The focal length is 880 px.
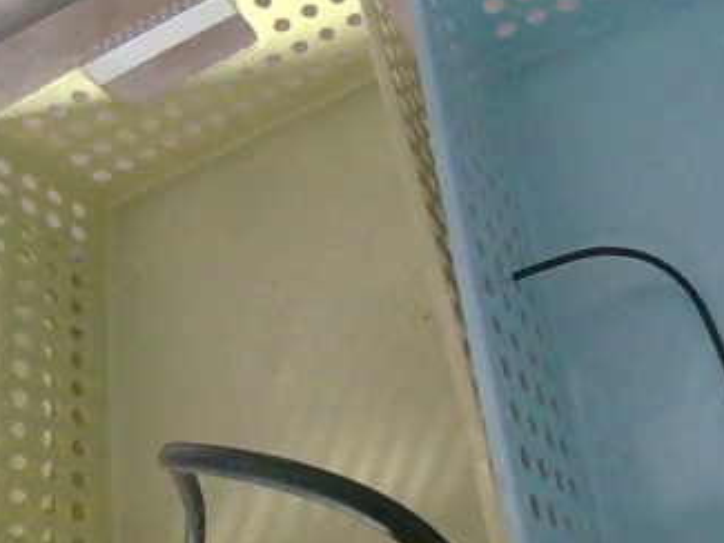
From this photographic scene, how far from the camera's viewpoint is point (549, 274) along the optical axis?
34.8 cm

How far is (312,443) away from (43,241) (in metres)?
0.18

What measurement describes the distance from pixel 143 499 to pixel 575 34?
285mm

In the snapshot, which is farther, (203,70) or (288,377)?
(203,70)

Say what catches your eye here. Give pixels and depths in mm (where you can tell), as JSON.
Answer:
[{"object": "blue basket", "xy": [473, 125], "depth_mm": 337}, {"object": "black cable", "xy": [301, 479]}]

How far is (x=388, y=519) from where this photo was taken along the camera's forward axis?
90 millimetres

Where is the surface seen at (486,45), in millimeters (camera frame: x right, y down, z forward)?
(56, -100, 387)

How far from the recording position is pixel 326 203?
422mm

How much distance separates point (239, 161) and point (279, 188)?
0.04 meters

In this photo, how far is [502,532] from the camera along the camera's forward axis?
0.24m

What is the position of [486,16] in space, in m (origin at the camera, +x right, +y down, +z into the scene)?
(0.054, -0.110, 0.377)

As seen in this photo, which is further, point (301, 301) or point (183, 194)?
point (183, 194)

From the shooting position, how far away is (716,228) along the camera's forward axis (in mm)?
324

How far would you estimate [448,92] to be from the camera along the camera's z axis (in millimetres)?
323

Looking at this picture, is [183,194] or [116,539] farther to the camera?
[183,194]

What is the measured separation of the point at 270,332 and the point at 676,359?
0.598ft

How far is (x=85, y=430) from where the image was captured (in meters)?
0.42

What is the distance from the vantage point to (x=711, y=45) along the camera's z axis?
0.36 metres
